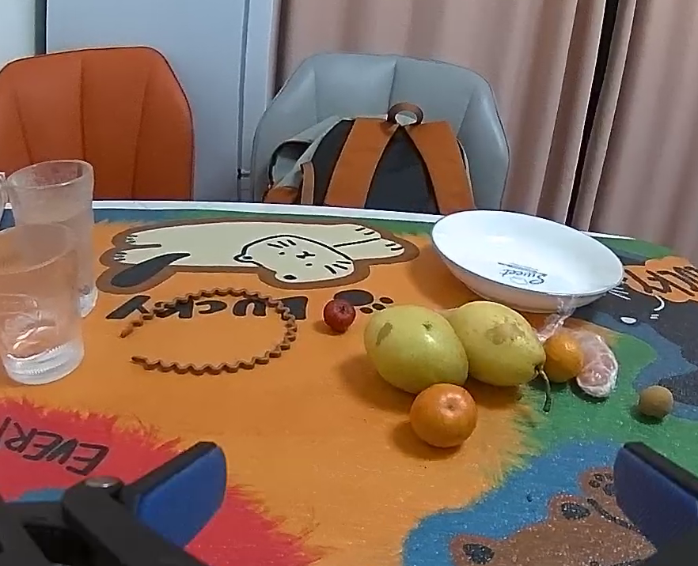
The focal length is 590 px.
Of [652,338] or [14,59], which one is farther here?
[14,59]

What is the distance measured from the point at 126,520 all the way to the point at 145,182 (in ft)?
3.91

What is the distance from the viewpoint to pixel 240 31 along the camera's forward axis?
1.19 meters

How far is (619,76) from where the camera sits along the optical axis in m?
1.65

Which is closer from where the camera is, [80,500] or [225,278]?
[80,500]

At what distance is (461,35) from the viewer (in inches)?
64.17

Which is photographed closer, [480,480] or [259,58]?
[480,480]

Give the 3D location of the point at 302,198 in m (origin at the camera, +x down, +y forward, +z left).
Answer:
(-0.137, 0.956, 0.077)

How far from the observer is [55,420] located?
369 millimetres

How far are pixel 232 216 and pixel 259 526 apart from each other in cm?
46.6

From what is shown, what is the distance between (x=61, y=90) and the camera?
1086mm

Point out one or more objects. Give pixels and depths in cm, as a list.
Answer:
- empty white plate [529, 258]: 64.5 cm
- orange [443, 414]: 36.2 cm
- brown wavy headband [290, 324]: 50.0 cm
- small brown fruit [655, 401]: 40.5 cm
- backpack [382, 167]: 99.0 cm
- small red fruit [340, 314]: 48.9 cm

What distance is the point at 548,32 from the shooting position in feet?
5.33

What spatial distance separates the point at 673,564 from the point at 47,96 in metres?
1.28

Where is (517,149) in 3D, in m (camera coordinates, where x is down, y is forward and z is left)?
(-0.440, 1.825, -0.540)

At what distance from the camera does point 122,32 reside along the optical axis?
1.16m

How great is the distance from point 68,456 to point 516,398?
1.066 ft

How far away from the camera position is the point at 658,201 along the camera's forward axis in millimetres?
1880
